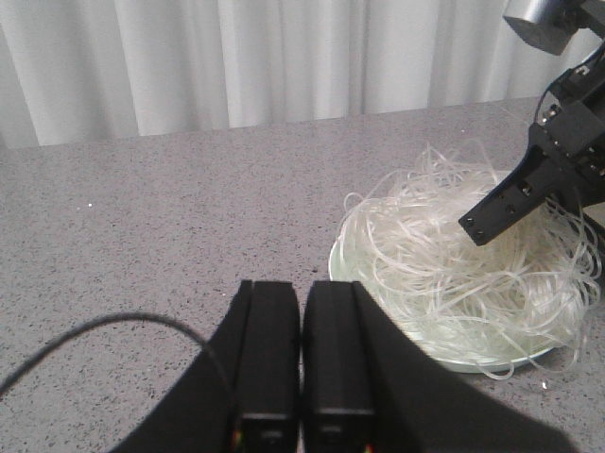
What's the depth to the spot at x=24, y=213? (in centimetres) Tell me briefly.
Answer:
49.0cm from the camera.
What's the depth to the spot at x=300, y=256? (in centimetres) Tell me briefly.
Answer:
41.7cm from the camera.
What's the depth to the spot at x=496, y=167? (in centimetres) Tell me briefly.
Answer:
57.6cm from the camera.
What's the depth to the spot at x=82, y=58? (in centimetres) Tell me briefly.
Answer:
61.6cm from the camera.
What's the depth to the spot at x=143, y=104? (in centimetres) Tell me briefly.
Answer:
64.2cm from the camera.
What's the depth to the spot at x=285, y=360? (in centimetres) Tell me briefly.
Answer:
8.6cm from the camera.
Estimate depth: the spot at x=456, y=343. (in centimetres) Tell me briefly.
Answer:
Somewhere near 30.4cm.
